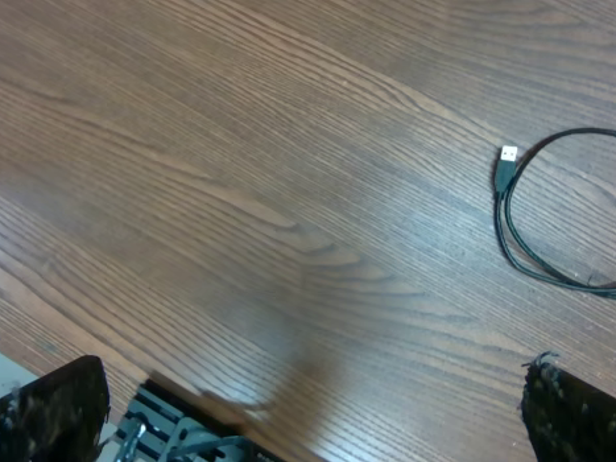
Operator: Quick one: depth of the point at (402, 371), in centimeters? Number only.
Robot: 39.4
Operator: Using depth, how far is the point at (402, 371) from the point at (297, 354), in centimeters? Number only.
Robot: 9.9
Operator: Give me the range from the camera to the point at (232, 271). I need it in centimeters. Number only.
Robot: 41.6
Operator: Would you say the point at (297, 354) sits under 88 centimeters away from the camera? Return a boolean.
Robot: true
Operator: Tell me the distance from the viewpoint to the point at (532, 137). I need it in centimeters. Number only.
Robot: 38.1
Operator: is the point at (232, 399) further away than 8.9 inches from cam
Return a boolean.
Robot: true
